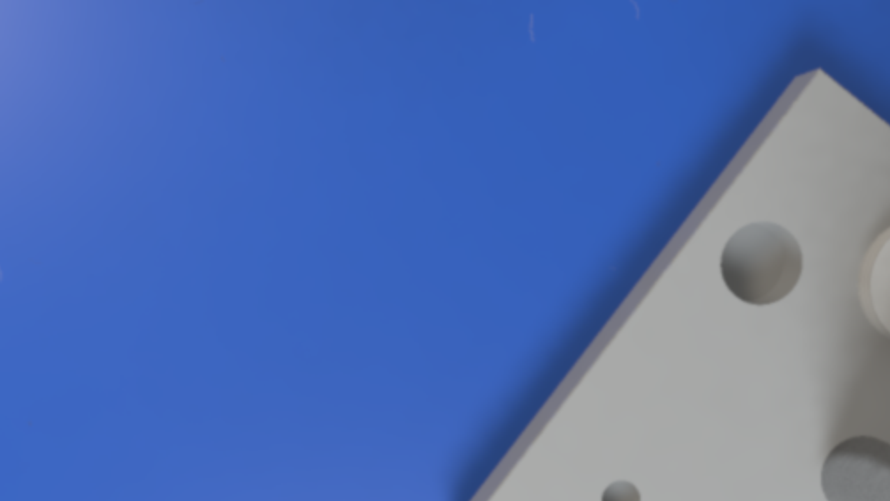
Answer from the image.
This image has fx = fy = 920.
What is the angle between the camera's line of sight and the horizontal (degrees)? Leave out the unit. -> 85
